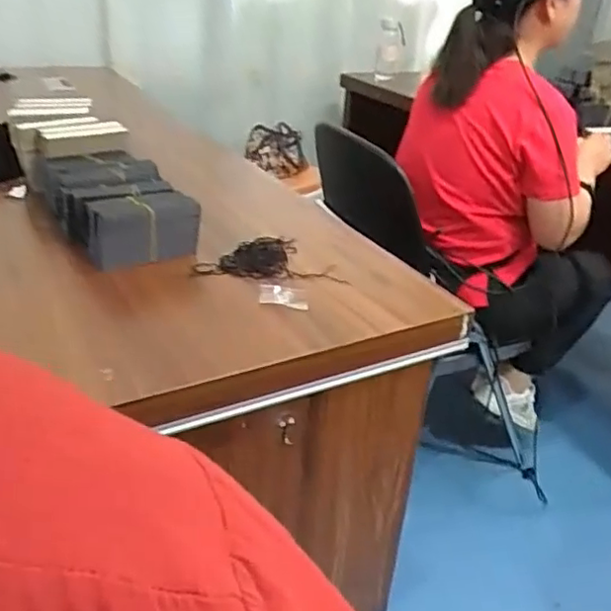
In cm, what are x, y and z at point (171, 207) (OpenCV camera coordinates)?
(-18.2, -13.4, 85.6)

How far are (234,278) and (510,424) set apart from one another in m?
1.151

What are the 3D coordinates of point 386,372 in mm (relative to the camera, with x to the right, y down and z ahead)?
(96, 79, 750)

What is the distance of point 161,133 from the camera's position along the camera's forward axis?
1471mm

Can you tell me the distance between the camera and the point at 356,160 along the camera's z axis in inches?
60.21

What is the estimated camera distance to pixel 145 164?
988mm

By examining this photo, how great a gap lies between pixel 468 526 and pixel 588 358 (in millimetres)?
799

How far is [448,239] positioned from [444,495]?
651 mm

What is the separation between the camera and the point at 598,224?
1735mm

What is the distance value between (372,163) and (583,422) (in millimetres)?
1015

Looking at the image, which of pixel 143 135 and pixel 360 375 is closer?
pixel 360 375

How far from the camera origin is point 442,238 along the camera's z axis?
1299 millimetres

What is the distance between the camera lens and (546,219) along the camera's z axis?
120.4 cm

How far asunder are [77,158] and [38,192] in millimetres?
156

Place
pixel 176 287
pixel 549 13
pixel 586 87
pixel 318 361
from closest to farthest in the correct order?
1. pixel 318 361
2. pixel 176 287
3. pixel 549 13
4. pixel 586 87

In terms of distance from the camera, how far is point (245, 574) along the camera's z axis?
18.4cm

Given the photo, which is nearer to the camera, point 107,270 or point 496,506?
point 107,270

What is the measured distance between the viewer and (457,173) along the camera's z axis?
123.3cm

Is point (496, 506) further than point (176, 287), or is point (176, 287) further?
point (496, 506)

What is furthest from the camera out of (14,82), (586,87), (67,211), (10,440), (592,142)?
(586,87)

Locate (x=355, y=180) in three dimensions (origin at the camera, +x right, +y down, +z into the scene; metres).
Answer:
(0.129, -0.322, 1.622)

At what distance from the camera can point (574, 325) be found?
151.4cm

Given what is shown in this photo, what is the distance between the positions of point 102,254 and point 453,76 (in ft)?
2.582
